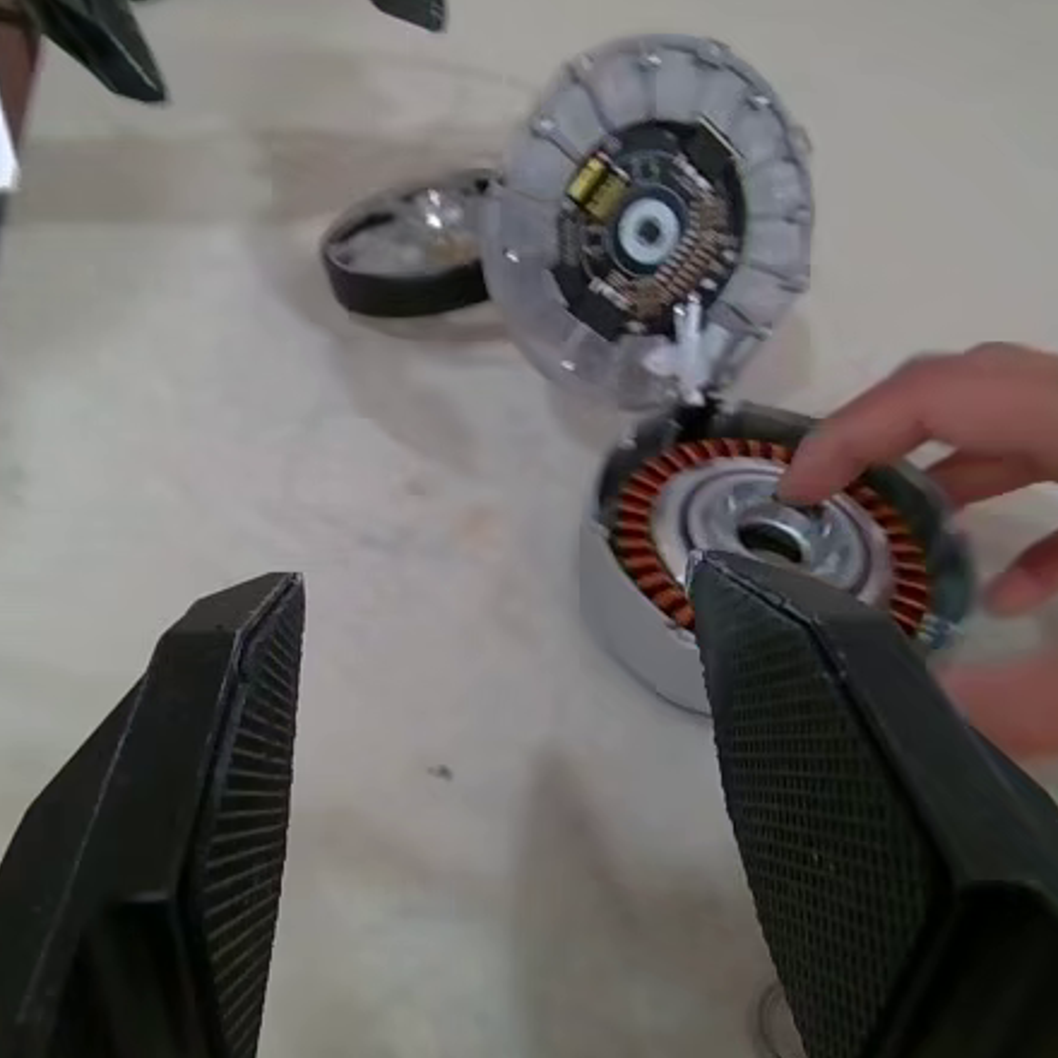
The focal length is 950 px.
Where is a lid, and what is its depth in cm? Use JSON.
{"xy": [648, 210], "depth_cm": 24.9}
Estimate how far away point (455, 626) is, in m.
0.238
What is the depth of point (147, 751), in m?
0.068
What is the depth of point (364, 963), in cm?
18.3
